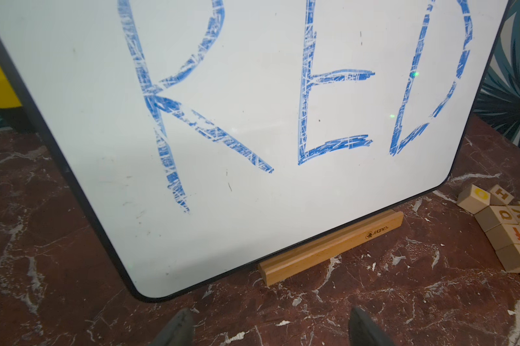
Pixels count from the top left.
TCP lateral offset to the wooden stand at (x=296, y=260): 2.8 cm to the right
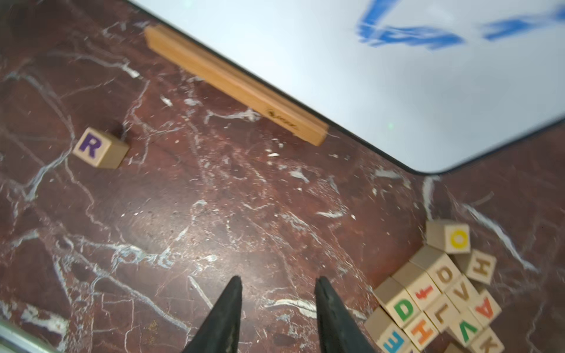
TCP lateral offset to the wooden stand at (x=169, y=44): 10.3 cm to the left
